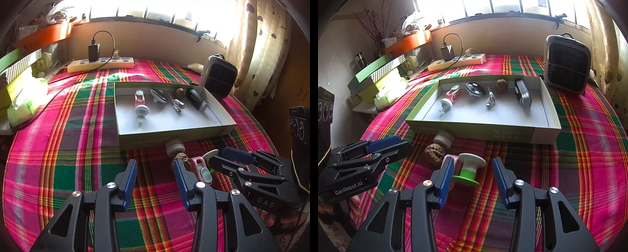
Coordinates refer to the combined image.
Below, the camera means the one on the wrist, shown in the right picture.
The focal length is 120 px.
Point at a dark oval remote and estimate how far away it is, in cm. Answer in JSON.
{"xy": [475, 89], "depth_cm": 23.6}
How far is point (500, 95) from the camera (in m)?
0.23
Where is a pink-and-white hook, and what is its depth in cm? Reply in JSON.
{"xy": [450, 96], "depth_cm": 23.4}
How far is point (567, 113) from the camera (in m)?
0.17
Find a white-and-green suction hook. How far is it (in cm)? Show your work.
Pixel: (470, 168)
Opposite edges: (464, 185), (474, 154)
Size in the image = √((474 − 464)² + (185 − 154)²) = 33 px
True size ≈ 3.4 cm
Distance from the camera = focal length × true size / size in the image = 120 × 3.4 / 33 = 12.4 cm
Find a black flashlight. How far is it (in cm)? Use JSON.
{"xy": [522, 95], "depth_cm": 18.5}
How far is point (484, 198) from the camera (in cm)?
12.0
